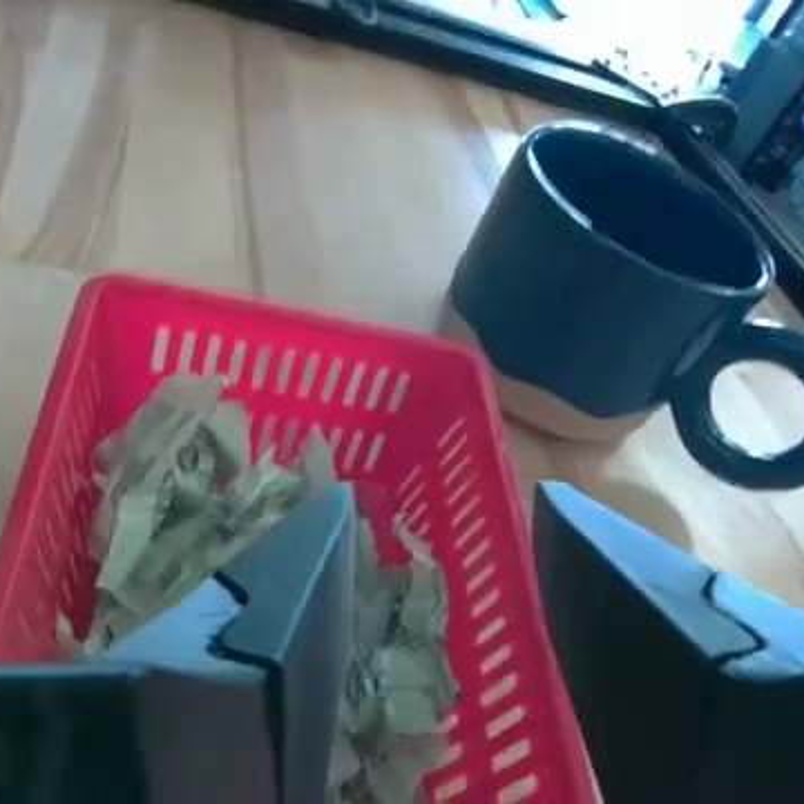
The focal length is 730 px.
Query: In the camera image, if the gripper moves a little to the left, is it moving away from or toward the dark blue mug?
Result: Away from.
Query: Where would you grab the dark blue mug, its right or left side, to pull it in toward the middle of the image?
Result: Left.
